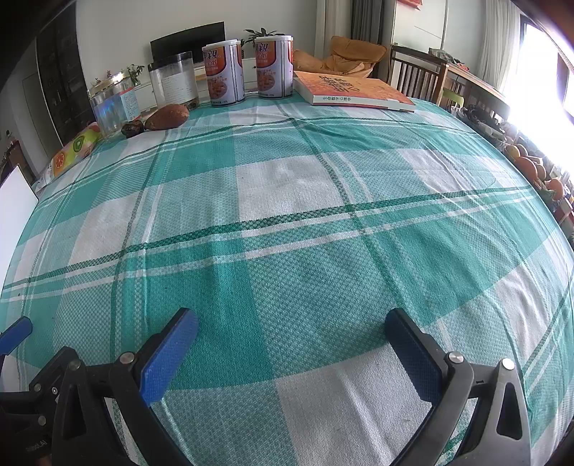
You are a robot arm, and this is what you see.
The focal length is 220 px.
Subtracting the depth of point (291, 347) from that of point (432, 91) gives 107.4cm.
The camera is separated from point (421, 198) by 16.8cm.
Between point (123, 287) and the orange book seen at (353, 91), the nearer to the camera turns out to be point (123, 287).
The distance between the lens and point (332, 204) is 16.0cm.
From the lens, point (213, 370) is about 9.3cm away.
